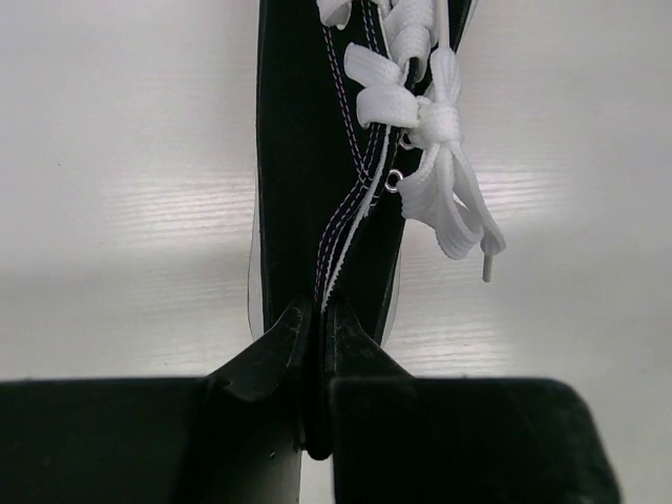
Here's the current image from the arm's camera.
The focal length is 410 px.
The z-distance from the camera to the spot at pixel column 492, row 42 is 24.9 cm.
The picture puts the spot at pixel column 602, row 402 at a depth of 27.0 cm.
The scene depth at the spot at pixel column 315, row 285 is 13.8 cm.
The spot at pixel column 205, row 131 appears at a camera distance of 23.8 cm.
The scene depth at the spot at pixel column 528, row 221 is 25.8 cm.
